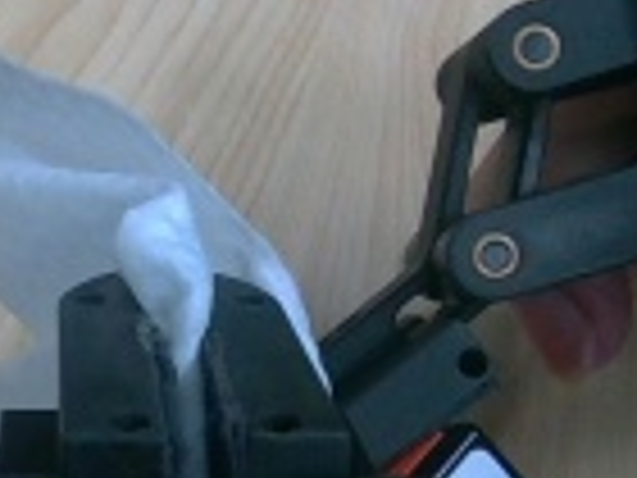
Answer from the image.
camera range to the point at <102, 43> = 26.3 centimeters
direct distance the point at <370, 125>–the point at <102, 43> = 7.7 centimeters
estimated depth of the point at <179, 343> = 9.4 centimeters
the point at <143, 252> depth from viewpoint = 9.4 centimeters
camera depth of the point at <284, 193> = 25.9 centimeters
